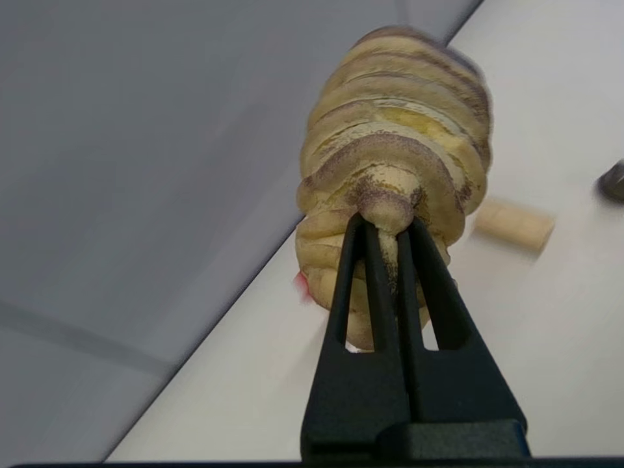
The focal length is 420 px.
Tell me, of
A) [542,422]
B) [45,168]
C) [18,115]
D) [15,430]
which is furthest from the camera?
[15,430]

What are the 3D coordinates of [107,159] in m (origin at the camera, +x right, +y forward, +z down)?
(-0.129, 0.282, -0.047)

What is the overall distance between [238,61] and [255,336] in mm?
240

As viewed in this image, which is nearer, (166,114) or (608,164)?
(166,114)

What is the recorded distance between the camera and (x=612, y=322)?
296 mm

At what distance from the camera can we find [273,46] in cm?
33.6

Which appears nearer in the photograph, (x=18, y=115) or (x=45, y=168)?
(x=18, y=115)

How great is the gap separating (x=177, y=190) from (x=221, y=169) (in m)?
0.041

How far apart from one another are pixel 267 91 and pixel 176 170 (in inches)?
3.93

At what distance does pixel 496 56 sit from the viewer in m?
0.476

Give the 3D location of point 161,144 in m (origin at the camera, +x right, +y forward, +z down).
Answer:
(-0.104, 0.304, -0.062)

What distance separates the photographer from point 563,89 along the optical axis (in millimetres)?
419

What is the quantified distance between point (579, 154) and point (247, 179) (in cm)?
31.2

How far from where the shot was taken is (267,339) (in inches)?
15.60

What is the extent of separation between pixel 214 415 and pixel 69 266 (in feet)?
0.583

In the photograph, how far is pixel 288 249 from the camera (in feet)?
1.439

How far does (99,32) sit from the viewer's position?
0.248 metres

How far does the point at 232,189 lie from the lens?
0.371 meters

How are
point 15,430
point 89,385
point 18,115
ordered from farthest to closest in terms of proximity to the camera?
point 89,385, point 15,430, point 18,115

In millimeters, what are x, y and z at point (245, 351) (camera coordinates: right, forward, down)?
(-61, 398, 110)

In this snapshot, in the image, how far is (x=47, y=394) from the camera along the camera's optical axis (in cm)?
32.3

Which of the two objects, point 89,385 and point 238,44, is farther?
point 89,385

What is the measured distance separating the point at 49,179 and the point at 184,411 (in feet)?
0.767
